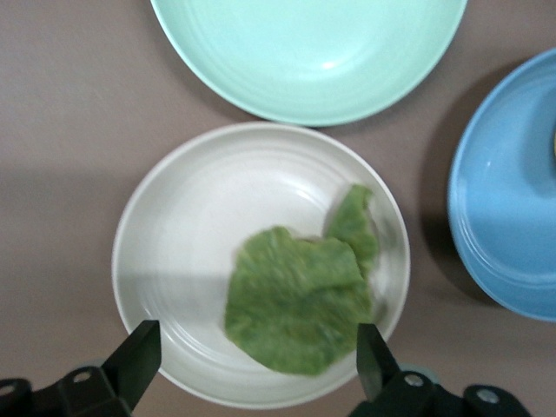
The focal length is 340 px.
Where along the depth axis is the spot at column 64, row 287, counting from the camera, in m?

0.238 meters.

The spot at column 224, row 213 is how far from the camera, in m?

0.234 meters.

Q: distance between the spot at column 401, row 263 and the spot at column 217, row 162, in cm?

14.2 centimeters.

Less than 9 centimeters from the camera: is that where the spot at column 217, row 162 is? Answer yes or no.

No.

